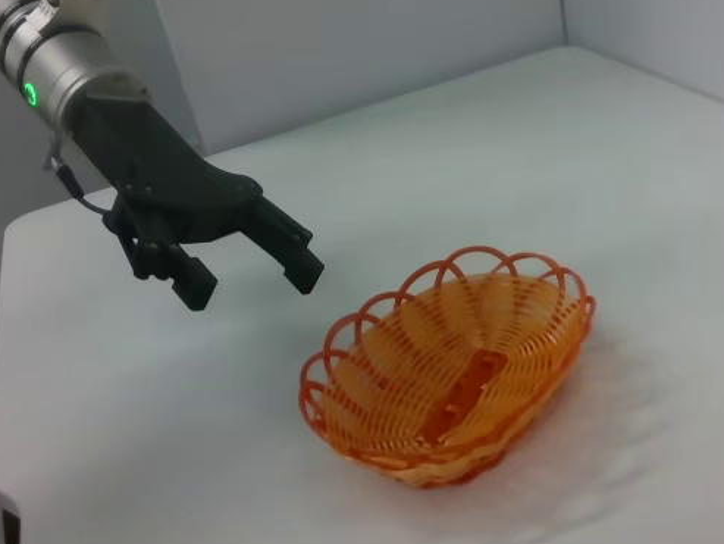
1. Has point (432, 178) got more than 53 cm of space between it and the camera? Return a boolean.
True
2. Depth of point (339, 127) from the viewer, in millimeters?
Depth: 879 mm.
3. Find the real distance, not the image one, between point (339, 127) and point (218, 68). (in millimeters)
That's roughly 131 mm.
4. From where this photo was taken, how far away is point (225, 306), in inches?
Around 24 in.
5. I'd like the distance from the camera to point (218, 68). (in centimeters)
Roughly 87 cm.
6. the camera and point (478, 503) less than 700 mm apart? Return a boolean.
True
